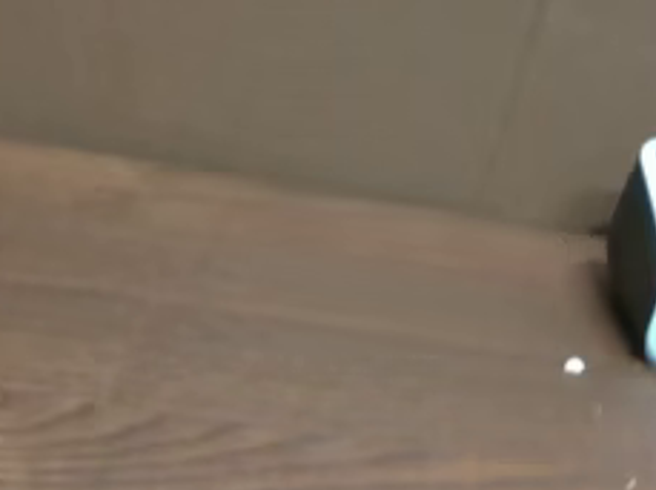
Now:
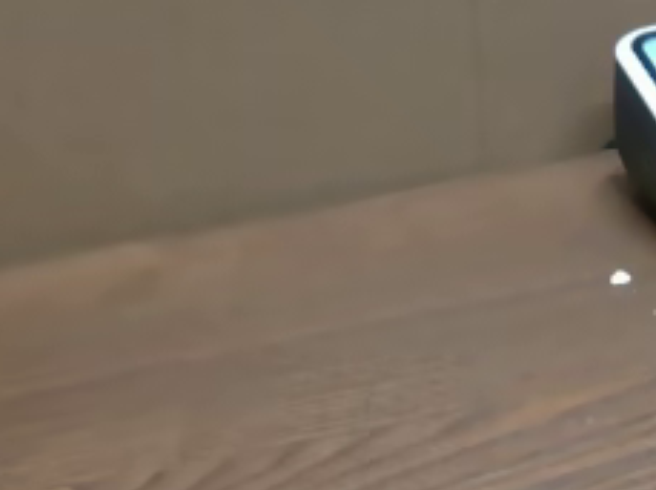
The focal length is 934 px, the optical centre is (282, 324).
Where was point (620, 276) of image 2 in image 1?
[574, 364]
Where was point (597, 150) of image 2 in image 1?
[586, 233]
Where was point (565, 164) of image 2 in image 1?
[552, 236]
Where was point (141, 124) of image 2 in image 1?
[168, 47]
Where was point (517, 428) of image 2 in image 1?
[444, 479]
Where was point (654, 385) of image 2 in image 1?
[580, 481]
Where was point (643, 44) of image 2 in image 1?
out of view
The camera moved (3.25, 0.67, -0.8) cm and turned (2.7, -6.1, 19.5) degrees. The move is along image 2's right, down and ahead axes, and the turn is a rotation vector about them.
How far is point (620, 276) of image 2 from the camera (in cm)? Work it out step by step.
In image 1: (574, 364)
Lens distortion: small
With the camera's turn undone = (574, 364) rotated by (-2.7, 6.1, -19.5) degrees = (690, 289)
Shift in x = 690 − 620 = 70 px
Pixels from centre = 690 − 282 = 408 px
Depth = (focal length × move right − pixels from centre × move ahead) ÷ shift = (934 × 3.25 − 408 × (-0.8)) ÷ 70 = (3035.5 − (-326.4)) ÷ 70 = 3361.9 ÷ 70 = 48.0 cm
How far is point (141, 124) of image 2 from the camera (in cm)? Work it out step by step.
In image 1: (168, 47)
Lens distortion: small
With the camera's turn undone = (168, 47) rotated by (-2.7, 6.1, -19.5) degrees = (191, 132)
Shift in x = 191 − 141 = 50 px
Pixels from centre = 191 − 282 = -91 px
Depth = (focal length × move right − pixels from centre × move ahead) ÷ shift = (934 × 3.25 − (-91) × (-0.8)) ÷ 50 = (3035.5 − 72.8) ÷ 50 = 2962.7 ÷ 50 = 59.3 cm
